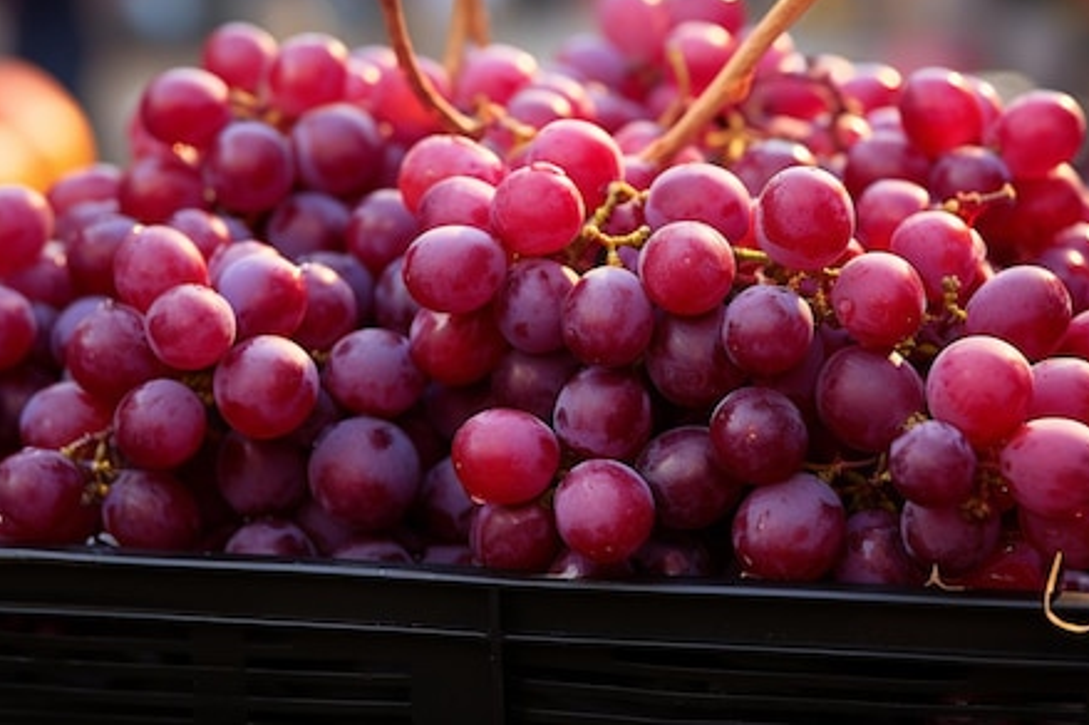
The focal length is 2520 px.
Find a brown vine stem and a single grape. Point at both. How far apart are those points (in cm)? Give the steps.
Brown vine stem: at (755, 48), depth ≈ 54.8 cm
Single grape: at (790, 530), depth ≈ 48.0 cm
Difference in the image plane ≈ 9.8 cm
Depth difference = 54.8 − 48.0 = 6.8 cm
Distance = √(difference in the image plane² + depth difference²) = √(9.8² + 6.8²) = 11.9 cm
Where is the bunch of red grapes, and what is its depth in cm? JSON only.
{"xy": [569, 331], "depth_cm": 49.2}
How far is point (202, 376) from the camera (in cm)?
51.7
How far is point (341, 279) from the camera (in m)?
0.54
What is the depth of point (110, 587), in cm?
50.2
